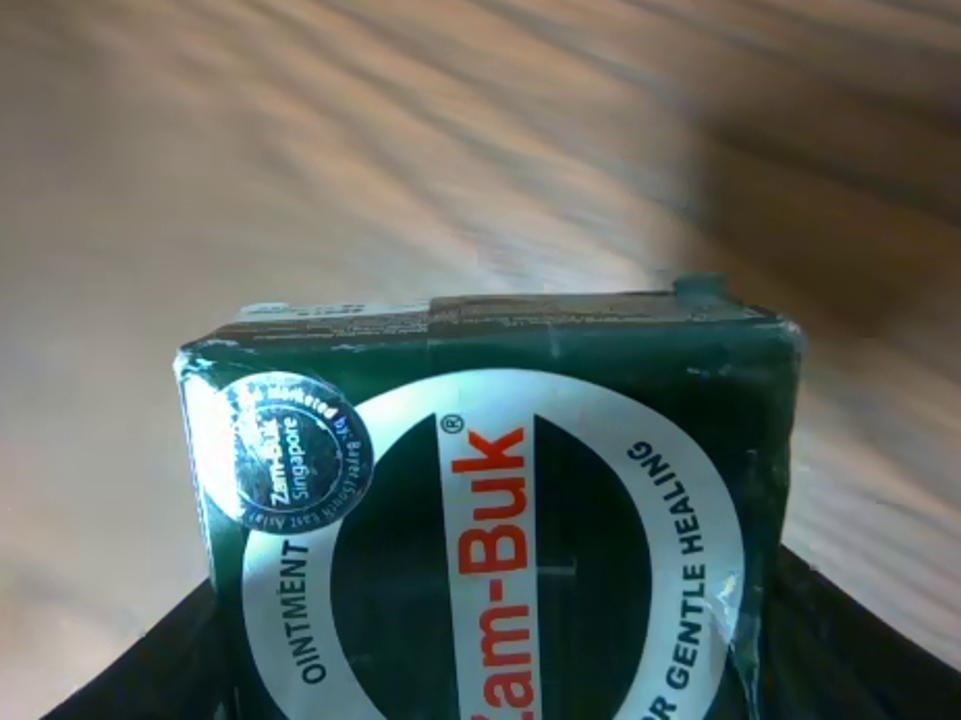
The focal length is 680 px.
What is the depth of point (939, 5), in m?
0.120
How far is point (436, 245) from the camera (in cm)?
17.2
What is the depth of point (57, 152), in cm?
23.1
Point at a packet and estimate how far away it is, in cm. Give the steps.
Pixel: (488, 463)
Endpoints: (198, 499), (785, 499)
Span in pixels = 785 - 198 = 587 px
Physical span ≈ 5.9 cm
Distance from the camera = focal length · physical span / span in pixels = 680 · 5.9 / 587 = 6.8 cm
